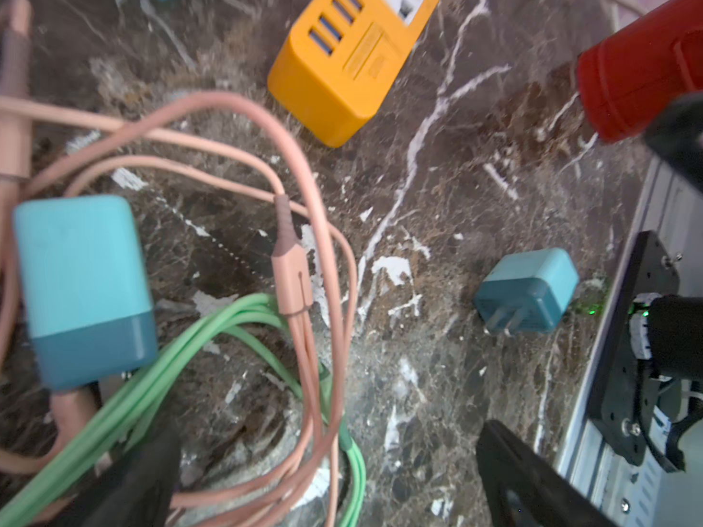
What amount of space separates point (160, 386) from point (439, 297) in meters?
0.153

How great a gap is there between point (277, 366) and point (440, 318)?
0.339 feet

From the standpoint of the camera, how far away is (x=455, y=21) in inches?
9.18

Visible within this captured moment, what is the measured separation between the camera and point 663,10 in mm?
270

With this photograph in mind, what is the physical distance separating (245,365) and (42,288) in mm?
78

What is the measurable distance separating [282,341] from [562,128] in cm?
30.0

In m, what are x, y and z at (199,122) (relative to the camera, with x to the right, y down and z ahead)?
(-0.067, -0.058, 0.135)

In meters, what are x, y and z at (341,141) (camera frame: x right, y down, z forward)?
(-0.006, -0.059, 0.164)

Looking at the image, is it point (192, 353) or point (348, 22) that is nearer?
point (192, 353)

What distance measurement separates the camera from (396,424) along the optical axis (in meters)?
0.175

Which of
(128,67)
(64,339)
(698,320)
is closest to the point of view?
(64,339)

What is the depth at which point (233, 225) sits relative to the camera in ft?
0.456

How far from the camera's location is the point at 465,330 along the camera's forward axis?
208 mm

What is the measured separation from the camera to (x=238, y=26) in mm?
148

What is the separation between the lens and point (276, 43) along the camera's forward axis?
0.157 metres

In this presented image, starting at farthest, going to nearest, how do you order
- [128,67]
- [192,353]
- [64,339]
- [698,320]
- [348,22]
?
[698,320] > [348,22] > [128,67] > [192,353] > [64,339]

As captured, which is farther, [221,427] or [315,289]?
[315,289]

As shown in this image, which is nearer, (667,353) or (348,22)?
(348,22)

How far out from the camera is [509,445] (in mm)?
87

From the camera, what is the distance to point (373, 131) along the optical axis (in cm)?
18.5

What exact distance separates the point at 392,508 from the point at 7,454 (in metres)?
0.160

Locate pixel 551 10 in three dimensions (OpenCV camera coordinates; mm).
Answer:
(184, -220, 306)

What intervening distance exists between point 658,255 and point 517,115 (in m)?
0.214
